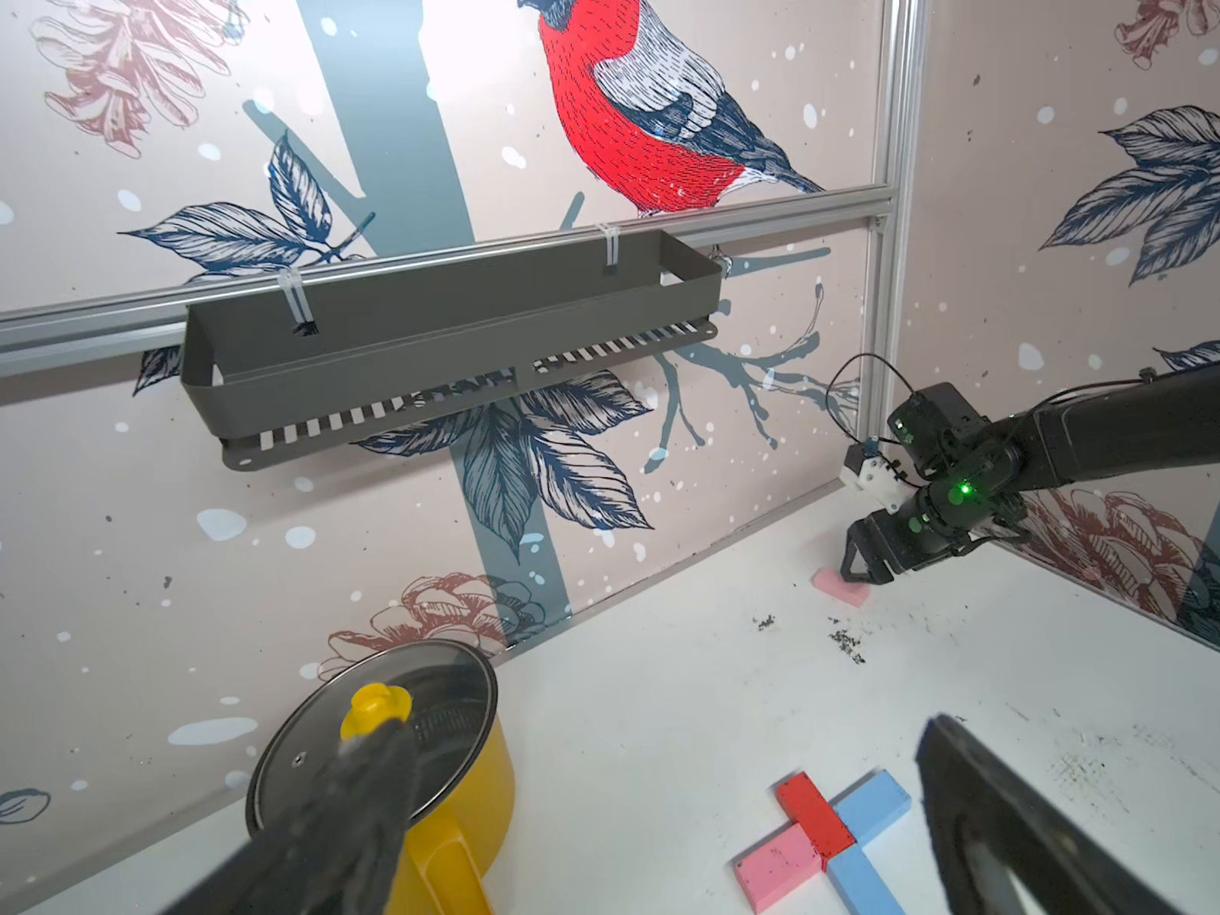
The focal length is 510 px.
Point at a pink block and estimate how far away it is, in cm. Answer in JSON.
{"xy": [846, 592], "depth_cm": 63.1}
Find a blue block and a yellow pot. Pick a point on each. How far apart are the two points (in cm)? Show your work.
Blue block: pixel (877, 802), depth: about 41.8 cm
Yellow pot: pixel (440, 675), depth: about 43.1 cm
Difference across the image: about 37.2 cm
Depth difference = 43.1 - 41.8 = 1.3 cm
Total distance = sqrt(difference across the image^2 + depth difference^2) = sqrt(37.2^2 + 1.3^2) = 37.2 cm
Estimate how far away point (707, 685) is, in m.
0.546
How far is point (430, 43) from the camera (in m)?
0.444
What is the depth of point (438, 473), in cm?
55.3
